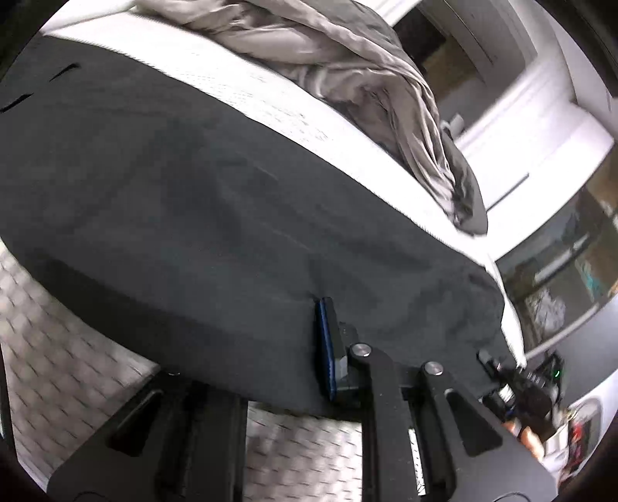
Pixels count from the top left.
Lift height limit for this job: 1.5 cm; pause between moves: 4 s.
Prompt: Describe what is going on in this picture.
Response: A long piece of dark fabric is laid across a white surface, with its near edge close to a black gripper in the foreground. Rumpled grey fabric lies behind it, and a second black device with a hand near it is at the far right. The view is curved by a wide-angle lens, with a silvery woven-textured surface below.

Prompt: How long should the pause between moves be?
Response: The pause between moves should be 4 s.

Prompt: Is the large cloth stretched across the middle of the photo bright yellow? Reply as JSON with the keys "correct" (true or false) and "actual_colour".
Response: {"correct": false, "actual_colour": "very dark grey or black"}

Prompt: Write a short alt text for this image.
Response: Black gripper at the edge of dark fabric

Prompt: Find the distance between pixel (404, 146) and the camera. (in inches)
Response: Approximately 27.8 in.

Prompt: depth from camera for pixel (462, 160)
(in inches)
Response: Approximately 31.1 in.

